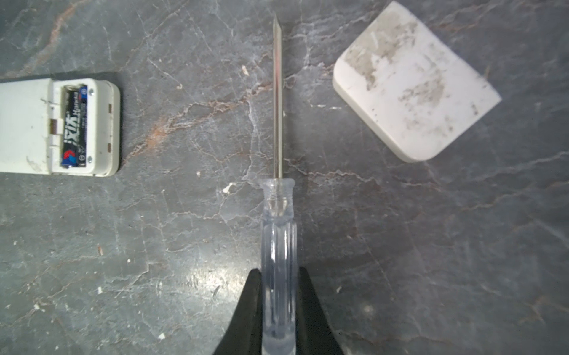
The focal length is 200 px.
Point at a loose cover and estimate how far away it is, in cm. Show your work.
Location: (416, 82)
Edges: (357, 37), (460, 135)
Span in the image = sqrt((460 - 357)^2 + (135 - 37)^2) = 142 px
True span ≈ 5.5 cm
Distance = focal length * true span / span in the image = 200 * 5.5 / 142 = 7.7 cm
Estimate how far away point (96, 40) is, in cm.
13.2
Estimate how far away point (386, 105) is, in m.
0.082
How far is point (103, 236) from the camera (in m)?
0.130
